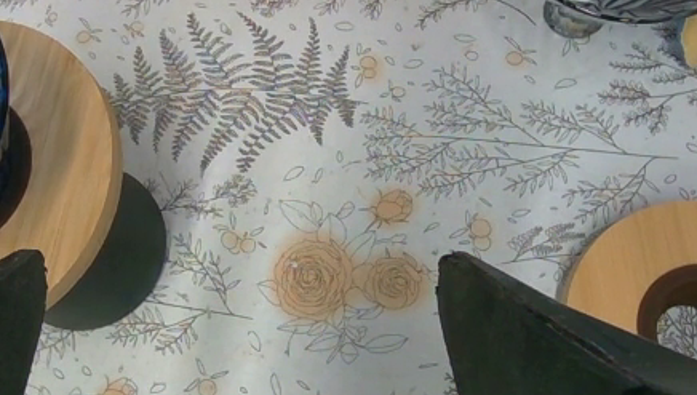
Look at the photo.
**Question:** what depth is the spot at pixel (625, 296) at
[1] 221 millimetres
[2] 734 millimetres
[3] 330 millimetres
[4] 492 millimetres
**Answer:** [3] 330 millimetres

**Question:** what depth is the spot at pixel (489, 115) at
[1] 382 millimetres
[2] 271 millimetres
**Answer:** [1] 382 millimetres

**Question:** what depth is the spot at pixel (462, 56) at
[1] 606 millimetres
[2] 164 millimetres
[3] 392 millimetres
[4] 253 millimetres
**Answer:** [3] 392 millimetres

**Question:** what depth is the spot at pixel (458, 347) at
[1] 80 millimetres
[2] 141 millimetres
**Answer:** [2] 141 millimetres

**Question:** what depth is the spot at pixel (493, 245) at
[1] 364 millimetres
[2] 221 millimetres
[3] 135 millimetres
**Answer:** [1] 364 millimetres

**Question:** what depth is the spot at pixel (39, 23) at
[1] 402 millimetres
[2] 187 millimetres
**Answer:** [1] 402 millimetres

